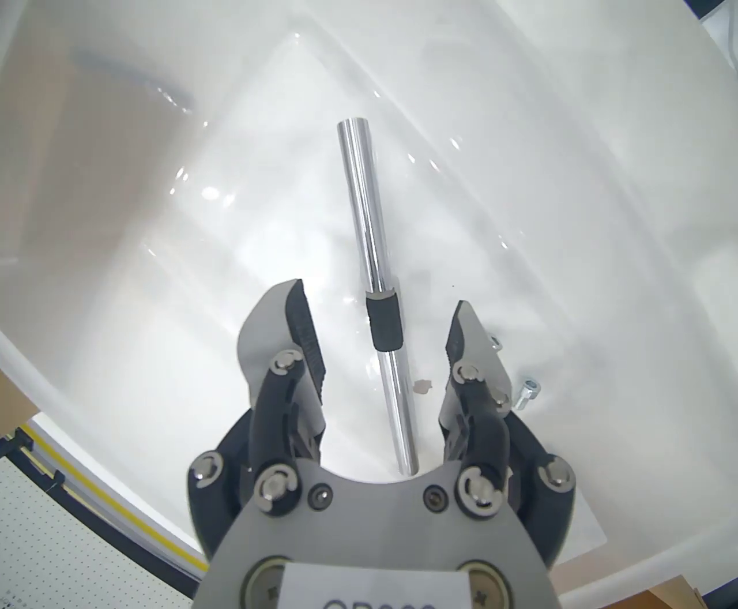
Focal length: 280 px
Q: Which one is closer to the lens, the point at column 293, row 440 or the point at column 462, row 285, in this image?
A: The point at column 293, row 440
Q: Which one is closer to the lens, the point at column 619, row 572 or the point at column 365, row 334, in this image?
A: The point at column 365, row 334
Q: Which one is closer to the lens, the point at column 634, row 126 or the point at column 180, row 297, in this image?
A: The point at column 634, row 126
Q: Camera distance of the point at column 481, row 417, in cm?
A: 7.7 centimeters
Q: Please estimate how far the point at column 293, row 440 lies from the point at column 619, row 572. Give it in cm.
A: 38.3 centimeters
Q: Checking: how far is the point at column 481, row 417 from the point at column 462, row 285, in cm?
A: 9.9 centimeters
Q: Let me check the distance from the point at column 180, row 297 to the point at column 365, row 334. Give it in cm.
A: 13.1 centimeters
